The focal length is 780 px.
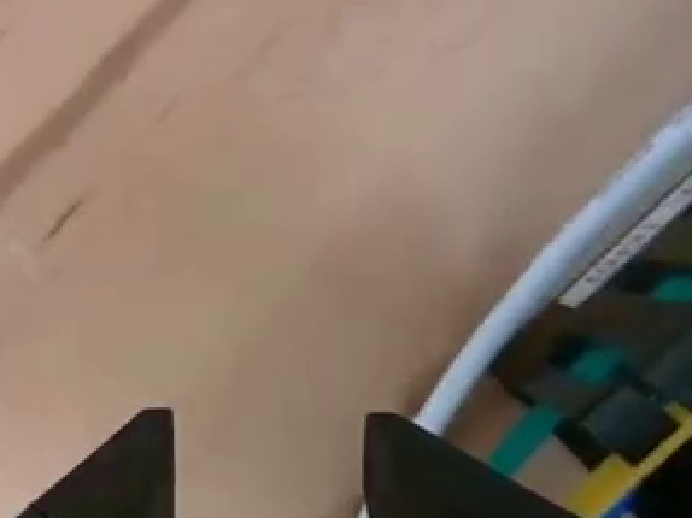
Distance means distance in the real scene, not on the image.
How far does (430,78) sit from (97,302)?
0.066m

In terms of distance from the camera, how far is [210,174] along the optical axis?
12.8 centimetres

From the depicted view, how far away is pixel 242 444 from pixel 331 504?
0.019m

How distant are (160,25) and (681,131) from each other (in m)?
0.084

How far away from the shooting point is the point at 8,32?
0.122m

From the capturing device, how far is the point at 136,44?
0.411 ft

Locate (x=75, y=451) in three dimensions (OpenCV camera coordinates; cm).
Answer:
(-4.7, 3.3, 12.8)

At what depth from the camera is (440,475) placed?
3.37 inches

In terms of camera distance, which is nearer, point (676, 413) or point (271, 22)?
point (676, 413)

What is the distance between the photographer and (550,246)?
0.132 metres

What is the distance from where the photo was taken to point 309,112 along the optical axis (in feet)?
0.425

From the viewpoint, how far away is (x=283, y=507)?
0.133 metres

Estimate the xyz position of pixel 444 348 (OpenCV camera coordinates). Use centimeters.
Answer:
(1.6, 1.5, 13.5)

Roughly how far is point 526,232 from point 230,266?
49 millimetres

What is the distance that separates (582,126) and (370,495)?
0.070m

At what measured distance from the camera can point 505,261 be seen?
0.135 m

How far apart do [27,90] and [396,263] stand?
6.7cm

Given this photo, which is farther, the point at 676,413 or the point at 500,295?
the point at 500,295

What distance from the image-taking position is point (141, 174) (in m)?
0.127

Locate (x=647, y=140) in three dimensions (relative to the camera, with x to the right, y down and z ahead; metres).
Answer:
(0.047, -0.019, 0.137)
